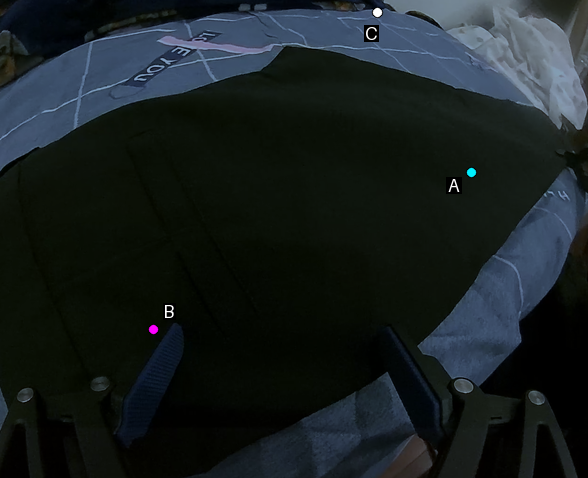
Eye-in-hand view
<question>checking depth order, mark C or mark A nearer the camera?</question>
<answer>Mark A.</answer>
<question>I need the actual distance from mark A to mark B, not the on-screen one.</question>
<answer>Roughly 23.8 centimeters.</answer>
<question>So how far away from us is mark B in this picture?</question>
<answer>Roughly 10.6 centimeters.</answer>
